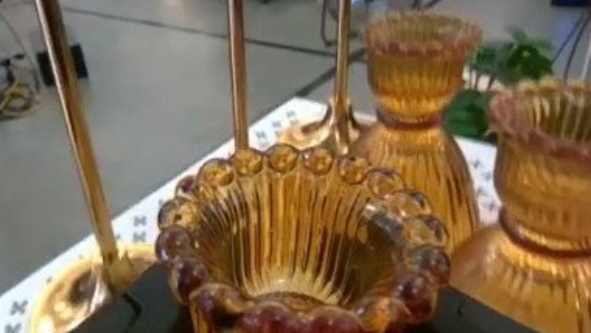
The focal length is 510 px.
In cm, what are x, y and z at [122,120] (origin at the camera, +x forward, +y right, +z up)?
(247.6, -88.6, 23.4)

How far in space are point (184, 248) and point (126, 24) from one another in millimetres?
4129

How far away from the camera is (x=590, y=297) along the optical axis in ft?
0.43

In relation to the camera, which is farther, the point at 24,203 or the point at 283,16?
the point at 283,16

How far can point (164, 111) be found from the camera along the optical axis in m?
2.57

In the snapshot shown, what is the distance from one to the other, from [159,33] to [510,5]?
97.02 inches

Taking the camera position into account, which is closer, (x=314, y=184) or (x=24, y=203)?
(x=314, y=184)

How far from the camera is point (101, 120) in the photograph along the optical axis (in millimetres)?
2478

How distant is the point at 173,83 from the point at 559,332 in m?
2.89

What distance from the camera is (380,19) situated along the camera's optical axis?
0.18 meters

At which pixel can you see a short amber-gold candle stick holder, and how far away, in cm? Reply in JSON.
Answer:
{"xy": [297, 268], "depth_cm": 10.3}

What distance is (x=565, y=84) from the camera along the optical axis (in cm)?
12.8

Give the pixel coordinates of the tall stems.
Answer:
[55,83]

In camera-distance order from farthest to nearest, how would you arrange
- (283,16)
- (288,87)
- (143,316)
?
1. (283,16)
2. (288,87)
3. (143,316)

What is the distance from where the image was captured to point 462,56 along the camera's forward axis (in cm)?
16.6

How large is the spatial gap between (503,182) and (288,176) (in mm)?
58

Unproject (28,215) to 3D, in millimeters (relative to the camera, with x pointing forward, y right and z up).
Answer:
(1826, -1029, -190)

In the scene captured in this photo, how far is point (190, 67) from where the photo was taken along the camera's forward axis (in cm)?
306.1

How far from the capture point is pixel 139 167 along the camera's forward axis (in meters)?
2.13
